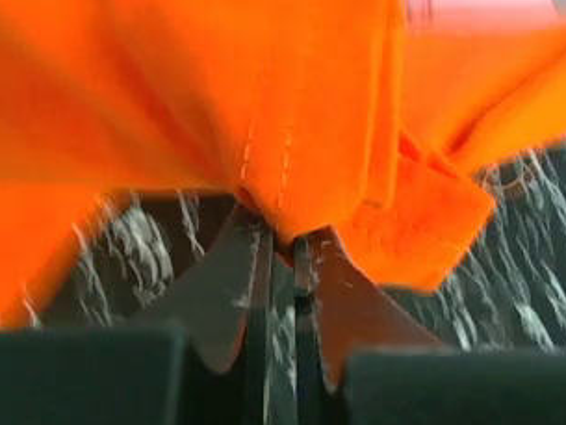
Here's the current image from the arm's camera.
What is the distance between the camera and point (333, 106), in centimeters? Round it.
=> 13 cm
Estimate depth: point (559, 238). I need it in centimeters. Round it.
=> 82 cm
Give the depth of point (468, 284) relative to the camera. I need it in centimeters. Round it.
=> 72 cm
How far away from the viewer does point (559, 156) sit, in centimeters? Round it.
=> 86 cm
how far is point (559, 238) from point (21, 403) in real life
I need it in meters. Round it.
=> 0.85 m
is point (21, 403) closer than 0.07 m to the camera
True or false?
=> true
